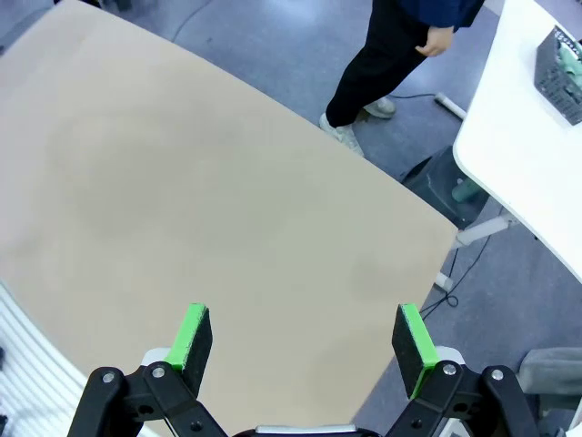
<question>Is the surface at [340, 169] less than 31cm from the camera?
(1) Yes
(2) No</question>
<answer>2</answer>
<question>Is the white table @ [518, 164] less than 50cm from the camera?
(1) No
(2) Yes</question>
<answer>1</answer>
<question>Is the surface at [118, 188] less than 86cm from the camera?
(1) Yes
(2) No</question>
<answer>1</answer>
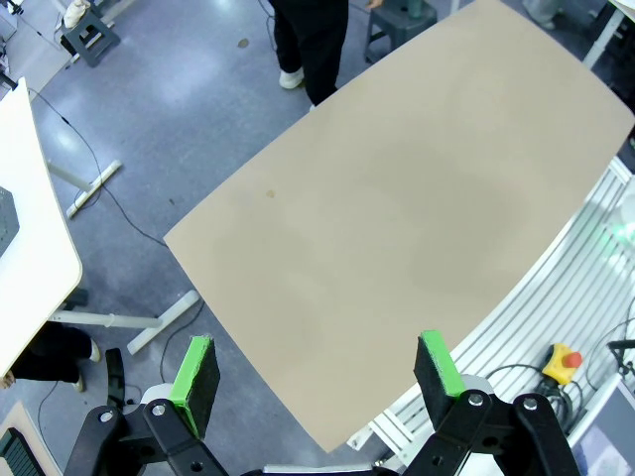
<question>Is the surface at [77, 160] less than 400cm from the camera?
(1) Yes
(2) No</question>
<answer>1</answer>
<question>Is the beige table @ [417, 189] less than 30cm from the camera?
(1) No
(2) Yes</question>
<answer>1</answer>
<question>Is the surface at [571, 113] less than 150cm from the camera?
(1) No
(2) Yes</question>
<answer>2</answer>
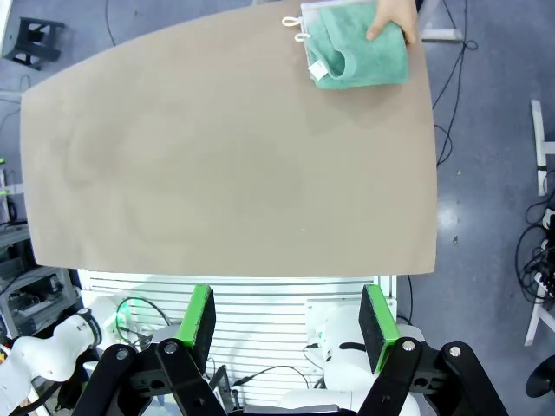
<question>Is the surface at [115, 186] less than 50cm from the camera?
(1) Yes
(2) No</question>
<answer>2</answer>
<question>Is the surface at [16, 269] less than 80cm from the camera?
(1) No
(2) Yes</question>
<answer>1</answer>
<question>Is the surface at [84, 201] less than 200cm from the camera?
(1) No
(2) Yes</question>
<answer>2</answer>
